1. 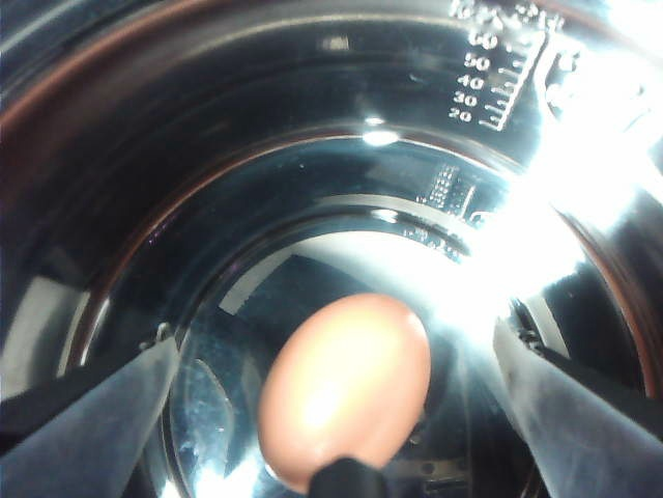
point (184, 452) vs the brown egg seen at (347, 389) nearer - the brown egg seen at (347, 389)
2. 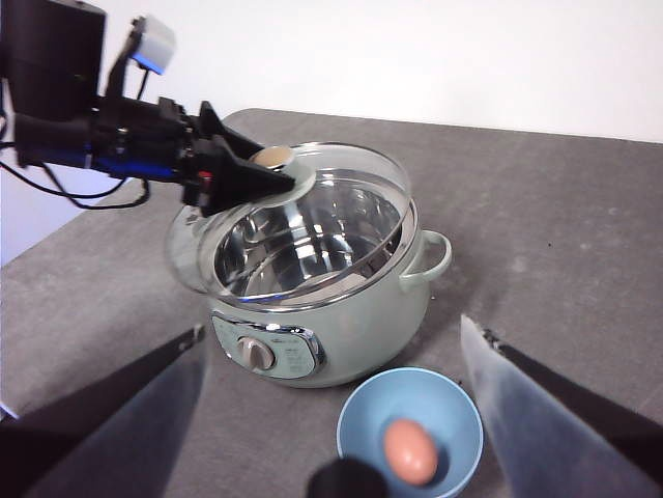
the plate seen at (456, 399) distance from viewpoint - 0.407 m
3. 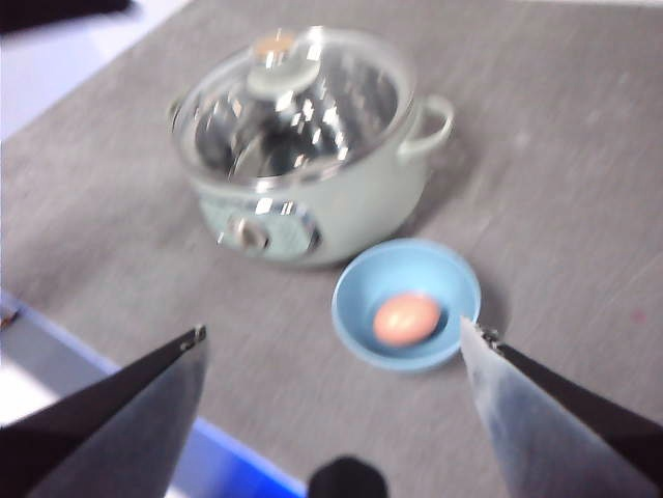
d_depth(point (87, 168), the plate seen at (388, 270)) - 0.242 m
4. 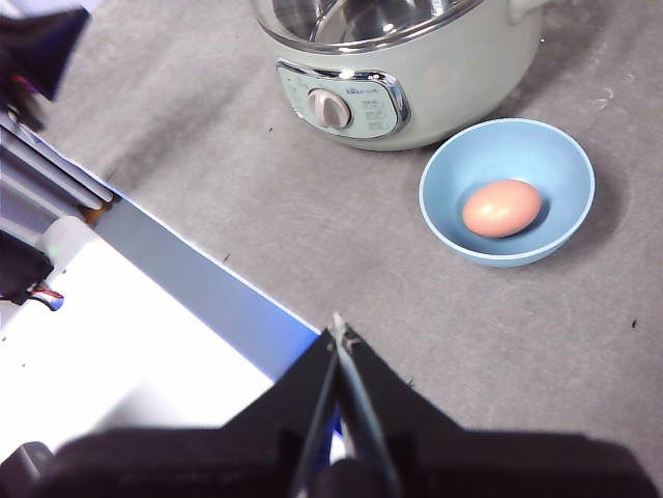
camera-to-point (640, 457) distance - 0.292 m
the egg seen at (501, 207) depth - 0.352 m
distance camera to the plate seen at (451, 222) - 0.378 m
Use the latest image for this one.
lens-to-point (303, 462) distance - 0.076 m
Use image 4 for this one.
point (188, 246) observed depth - 0.485 m
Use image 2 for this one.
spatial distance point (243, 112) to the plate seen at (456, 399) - 0.892 m
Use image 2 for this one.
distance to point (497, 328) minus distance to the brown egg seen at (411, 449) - 0.123 m
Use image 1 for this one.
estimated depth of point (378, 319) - 0.121 m
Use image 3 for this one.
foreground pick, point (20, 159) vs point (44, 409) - point (44, 409)
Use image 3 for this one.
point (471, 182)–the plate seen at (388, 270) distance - 0.164 m
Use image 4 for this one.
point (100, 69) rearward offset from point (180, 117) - 0.098 m
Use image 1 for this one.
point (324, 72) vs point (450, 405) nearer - point (324, 72)
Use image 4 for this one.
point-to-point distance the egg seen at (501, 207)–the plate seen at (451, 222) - 0.042 m
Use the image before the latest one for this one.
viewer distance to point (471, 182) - 0.518 m
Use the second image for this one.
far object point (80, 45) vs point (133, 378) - point (80, 45)
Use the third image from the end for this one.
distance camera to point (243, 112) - 1.103 m
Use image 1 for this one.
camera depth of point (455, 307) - 0.169 m
